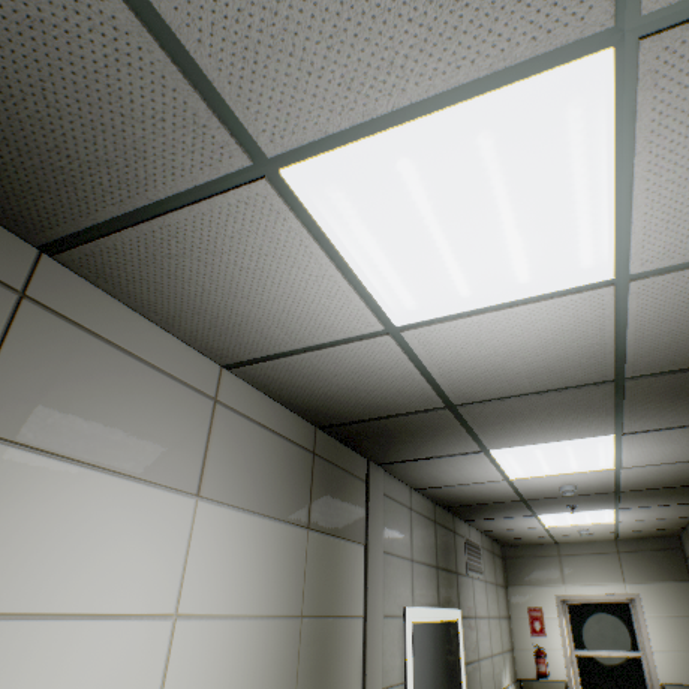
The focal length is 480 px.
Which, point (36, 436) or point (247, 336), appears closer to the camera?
point (36, 436)

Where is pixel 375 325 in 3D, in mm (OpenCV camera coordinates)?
(151, -84, 2226)

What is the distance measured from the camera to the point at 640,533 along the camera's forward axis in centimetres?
725

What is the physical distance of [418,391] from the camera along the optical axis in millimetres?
2832

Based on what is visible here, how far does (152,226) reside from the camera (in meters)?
1.76

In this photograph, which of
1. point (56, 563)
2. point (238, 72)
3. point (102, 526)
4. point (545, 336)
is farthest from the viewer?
point (545, 336)

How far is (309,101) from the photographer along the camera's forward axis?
1.30m

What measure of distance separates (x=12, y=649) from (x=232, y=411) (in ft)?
4.38

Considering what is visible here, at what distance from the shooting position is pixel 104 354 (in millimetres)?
2065

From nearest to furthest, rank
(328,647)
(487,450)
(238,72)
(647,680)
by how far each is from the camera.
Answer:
(238,72) → (328,647) → (487,450) → (647,680)

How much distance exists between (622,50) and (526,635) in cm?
924

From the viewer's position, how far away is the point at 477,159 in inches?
55.5

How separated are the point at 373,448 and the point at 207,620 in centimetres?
184

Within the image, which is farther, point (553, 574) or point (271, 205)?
point (553, 574)

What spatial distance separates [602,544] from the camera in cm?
795

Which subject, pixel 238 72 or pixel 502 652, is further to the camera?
pixel 502 652

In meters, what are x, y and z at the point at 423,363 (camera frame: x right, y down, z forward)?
(0.43, 0.10, 2.52)

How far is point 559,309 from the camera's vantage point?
2034 millimetres

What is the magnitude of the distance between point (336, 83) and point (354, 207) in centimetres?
42

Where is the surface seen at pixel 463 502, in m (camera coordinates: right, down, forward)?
(1.41, 1.86, 5.43)

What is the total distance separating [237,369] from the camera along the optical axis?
8.77 feet

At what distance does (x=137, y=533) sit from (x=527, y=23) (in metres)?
2.16

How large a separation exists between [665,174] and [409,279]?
0.93 metres
